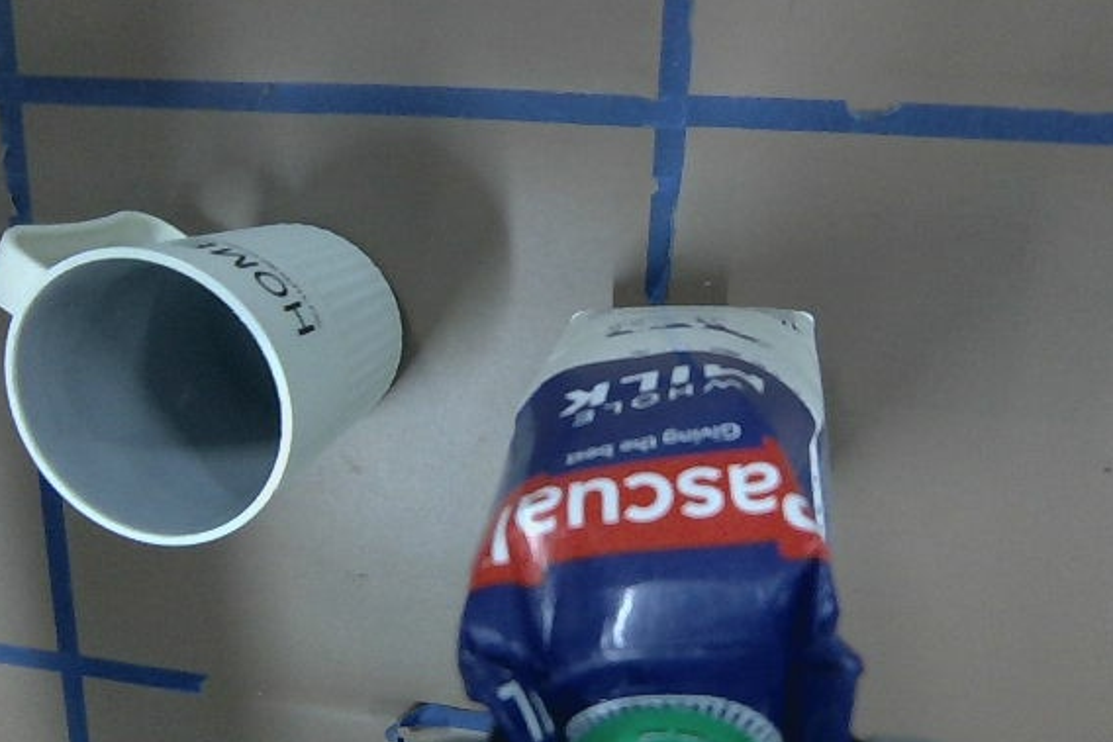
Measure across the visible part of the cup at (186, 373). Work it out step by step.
Physical size ≈ 11.7 cm
Opposite edges: (8, 398), (400, 345)
Apparent size = sqrt((400 - 8)^2 + (398 - 345)^2) = 396 px
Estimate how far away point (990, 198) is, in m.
0.287
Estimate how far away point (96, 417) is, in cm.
27.1
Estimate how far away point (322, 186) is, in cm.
32.0
